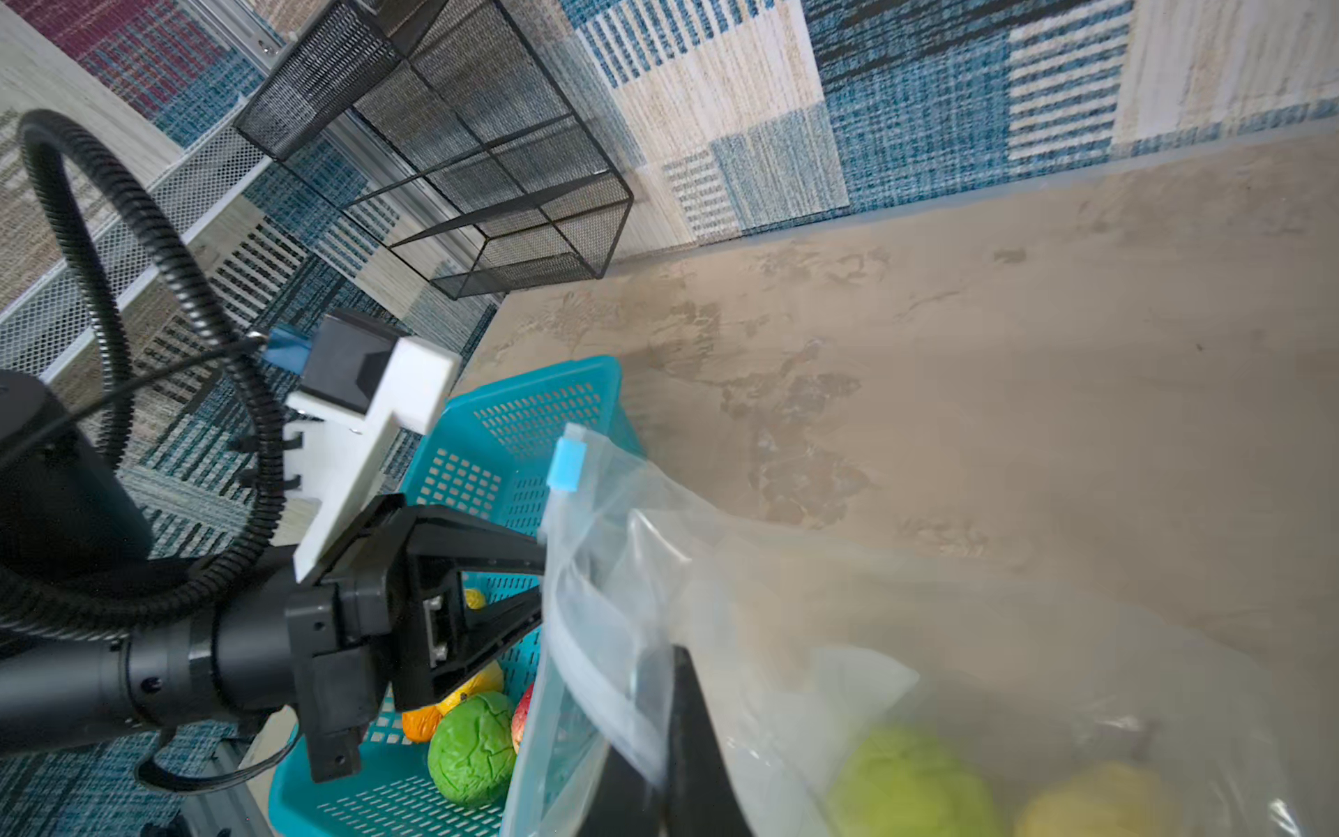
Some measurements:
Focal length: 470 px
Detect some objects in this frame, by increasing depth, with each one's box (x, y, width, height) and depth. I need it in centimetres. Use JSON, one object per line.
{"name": "teal plastic basket", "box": [269, 356, 374, 481], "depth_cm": 53.9}
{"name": "black wire mesh rack", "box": [234, 0, 399, 299], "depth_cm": 65.4}

